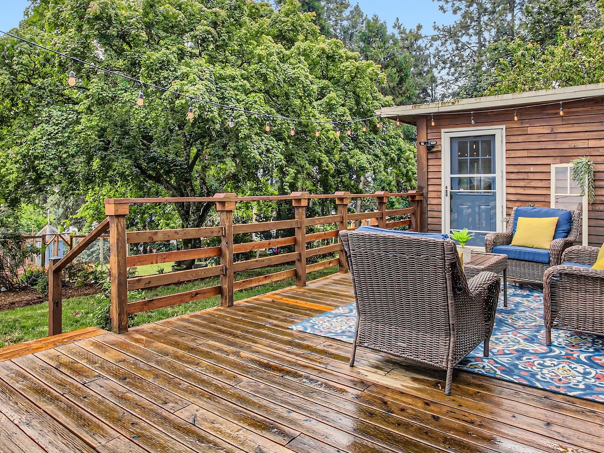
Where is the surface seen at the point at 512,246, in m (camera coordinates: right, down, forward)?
(2.26, 0.19, 5.10)

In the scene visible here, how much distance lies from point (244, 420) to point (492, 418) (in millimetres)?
1119

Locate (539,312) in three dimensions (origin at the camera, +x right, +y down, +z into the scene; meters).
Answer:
(1.99, 0.70, 4.08)

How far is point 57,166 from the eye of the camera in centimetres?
737

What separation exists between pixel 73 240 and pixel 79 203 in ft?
20.3

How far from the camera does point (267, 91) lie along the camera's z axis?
8961 millimetres

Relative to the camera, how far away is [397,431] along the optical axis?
2054mm

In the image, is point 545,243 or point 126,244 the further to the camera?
point 545,243

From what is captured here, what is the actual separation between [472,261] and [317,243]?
6288 mm

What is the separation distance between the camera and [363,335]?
2.79m

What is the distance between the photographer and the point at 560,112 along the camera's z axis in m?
6.13

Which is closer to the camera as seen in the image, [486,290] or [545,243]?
[486,290]

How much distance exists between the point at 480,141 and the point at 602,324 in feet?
13.9

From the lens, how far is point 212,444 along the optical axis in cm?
188

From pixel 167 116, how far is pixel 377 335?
599cm

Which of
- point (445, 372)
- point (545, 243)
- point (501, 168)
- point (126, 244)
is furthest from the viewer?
point (501, 168)

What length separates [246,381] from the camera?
2.52 m

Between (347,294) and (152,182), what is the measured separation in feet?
18.8

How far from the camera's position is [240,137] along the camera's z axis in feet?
25.3

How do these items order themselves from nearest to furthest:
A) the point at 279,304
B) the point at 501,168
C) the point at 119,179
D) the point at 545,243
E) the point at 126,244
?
the point at 126,244, the point at 279,304, the point at 545,243, the point at 501,168, the point at 119,179

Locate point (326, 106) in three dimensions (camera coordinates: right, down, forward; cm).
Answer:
(53, -268, 973)

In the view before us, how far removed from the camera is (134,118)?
24.0 ft

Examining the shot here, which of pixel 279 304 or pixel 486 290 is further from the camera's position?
pixel 279 304
